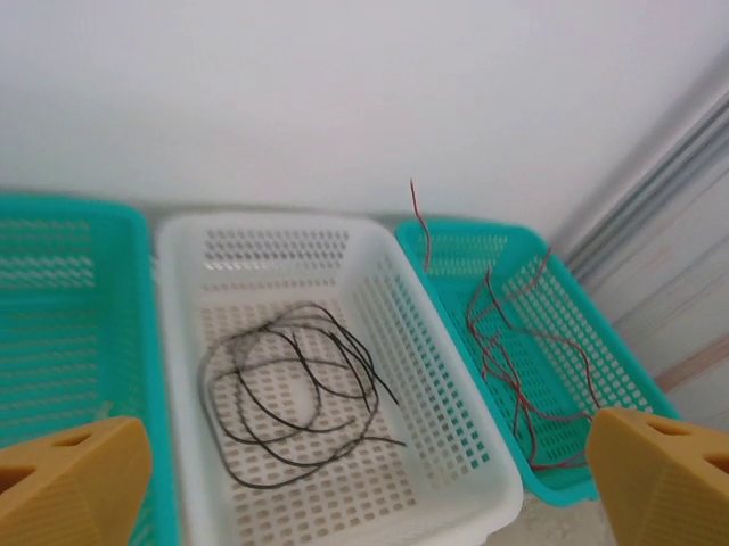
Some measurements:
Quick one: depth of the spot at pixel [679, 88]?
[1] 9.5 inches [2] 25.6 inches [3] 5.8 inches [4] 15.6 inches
[2]
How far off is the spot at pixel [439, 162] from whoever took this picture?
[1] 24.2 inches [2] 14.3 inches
[1]
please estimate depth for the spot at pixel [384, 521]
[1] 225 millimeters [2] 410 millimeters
[2]
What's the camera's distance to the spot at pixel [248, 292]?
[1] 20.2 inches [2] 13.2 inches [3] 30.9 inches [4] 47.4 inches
[1]
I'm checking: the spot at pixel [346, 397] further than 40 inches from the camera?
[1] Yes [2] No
[2]
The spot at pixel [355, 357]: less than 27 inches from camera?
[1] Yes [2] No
[1]
